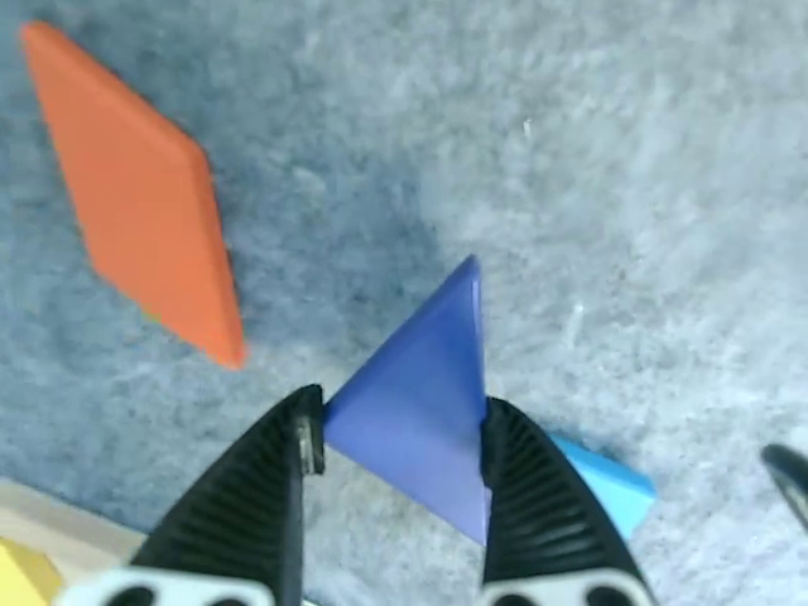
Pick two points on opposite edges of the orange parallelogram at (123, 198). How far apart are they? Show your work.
True span ~ 2.7 cm
Opposite edges: (76, 214), (210, 170)
Span in pixels = sqrt((210 - 76)**2 + (214 - 170)**2) = 141 px
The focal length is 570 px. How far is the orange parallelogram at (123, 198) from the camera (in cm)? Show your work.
Depth = focal length * true span / span in pixels = 570 * 2.7 / 141 = 10.9 cm
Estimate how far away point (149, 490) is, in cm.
15.4
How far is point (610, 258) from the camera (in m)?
0.124
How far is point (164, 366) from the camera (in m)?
0.138
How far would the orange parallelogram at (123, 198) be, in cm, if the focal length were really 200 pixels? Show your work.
Depth = focal length * true span / span in pixels = 200 * 2.7 / 141 = 3.8 cm
